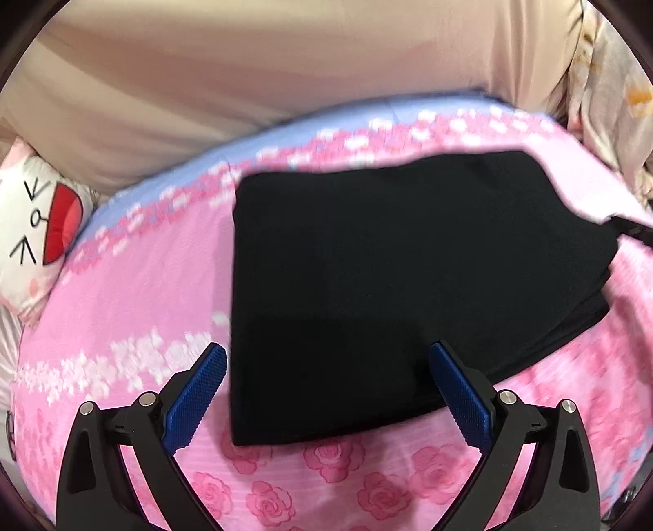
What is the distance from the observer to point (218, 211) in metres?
0.282

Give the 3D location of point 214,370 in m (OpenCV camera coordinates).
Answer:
(-0.050, 0.042, 0.097)

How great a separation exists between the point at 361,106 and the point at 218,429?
0.512 meters

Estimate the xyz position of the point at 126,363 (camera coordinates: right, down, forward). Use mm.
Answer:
(-190, 84, 171)

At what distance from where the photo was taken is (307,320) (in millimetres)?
128

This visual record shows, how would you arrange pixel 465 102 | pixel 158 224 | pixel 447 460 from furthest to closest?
pixel 465 102 → pixel 158 224 → pixel 447 460

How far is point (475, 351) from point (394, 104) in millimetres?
466

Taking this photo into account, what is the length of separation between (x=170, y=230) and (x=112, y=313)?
132 mm

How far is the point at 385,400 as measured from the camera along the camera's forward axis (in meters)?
0.106

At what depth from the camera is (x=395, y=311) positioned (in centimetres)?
12.7

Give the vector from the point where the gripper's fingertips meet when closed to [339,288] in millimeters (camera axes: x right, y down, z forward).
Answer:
(6, -27, 5)

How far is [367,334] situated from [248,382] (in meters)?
0.065

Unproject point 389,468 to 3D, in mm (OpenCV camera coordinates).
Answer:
(34, 108, 107)

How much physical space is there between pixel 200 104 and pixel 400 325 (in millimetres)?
435

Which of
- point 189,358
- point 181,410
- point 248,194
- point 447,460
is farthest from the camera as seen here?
point 248,194

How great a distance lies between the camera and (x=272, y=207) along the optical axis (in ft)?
0.574

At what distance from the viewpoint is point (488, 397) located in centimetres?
6.5

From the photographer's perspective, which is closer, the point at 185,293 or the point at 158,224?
the point at 185,293

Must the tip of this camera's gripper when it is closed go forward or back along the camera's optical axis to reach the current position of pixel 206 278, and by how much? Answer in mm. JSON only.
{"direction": "forward", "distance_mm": 86}

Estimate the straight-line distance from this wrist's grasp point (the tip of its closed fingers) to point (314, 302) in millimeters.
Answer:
21

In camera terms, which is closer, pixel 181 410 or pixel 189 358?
pixel 181 410

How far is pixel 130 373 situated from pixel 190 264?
127mm

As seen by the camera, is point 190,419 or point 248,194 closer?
point 190,419

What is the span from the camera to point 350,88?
342 millimetres

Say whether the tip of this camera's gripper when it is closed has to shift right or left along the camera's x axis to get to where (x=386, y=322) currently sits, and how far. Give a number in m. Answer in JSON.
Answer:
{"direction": "right", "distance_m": 0.030}

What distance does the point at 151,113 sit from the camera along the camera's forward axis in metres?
0.286

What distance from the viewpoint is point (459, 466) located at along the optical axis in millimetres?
98
